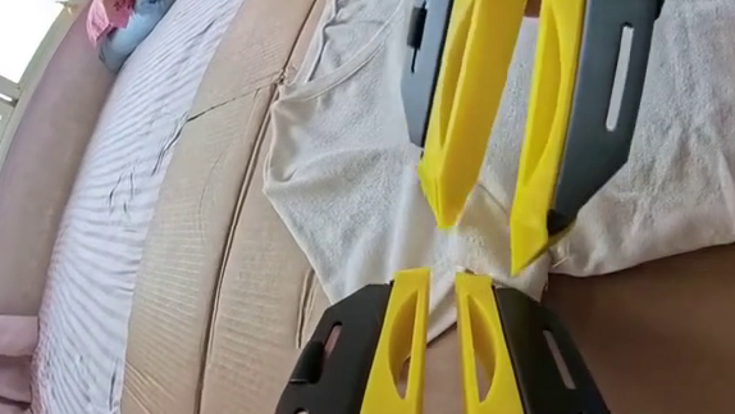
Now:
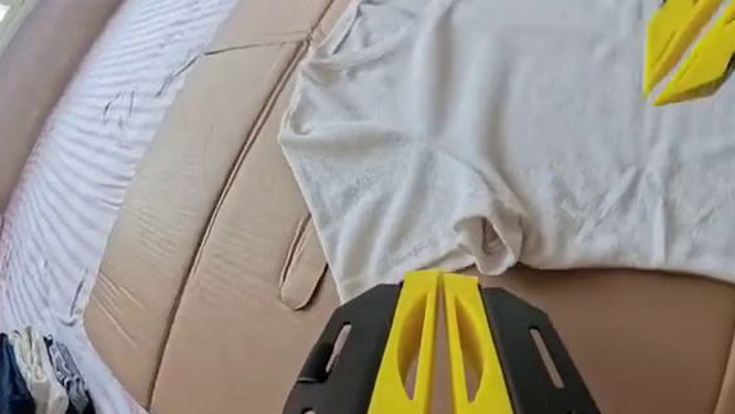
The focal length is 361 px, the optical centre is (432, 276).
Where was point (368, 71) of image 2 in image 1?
[343, 92]
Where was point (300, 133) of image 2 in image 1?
[283, 180]
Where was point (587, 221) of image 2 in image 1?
[639, 201]
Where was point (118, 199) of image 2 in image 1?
[131, 284]
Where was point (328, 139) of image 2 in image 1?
[313, 178]
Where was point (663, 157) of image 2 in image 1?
[708, 102]
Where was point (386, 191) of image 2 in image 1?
[384, 223]
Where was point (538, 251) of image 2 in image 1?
[586, 254]
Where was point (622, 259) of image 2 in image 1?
[697, 238]
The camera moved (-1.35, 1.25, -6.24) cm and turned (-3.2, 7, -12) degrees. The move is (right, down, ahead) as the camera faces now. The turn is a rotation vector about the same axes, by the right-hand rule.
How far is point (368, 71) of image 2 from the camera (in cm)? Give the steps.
Match in image 1: (343, 92)
Lens distortion: too large to triangulate
Estimated depth ≈ 39.8 cm
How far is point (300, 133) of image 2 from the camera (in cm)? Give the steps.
Match in image 1: (283, 180)
Lens distortion: too large to triangulate
Estimated depth ≈ 39.9 cm
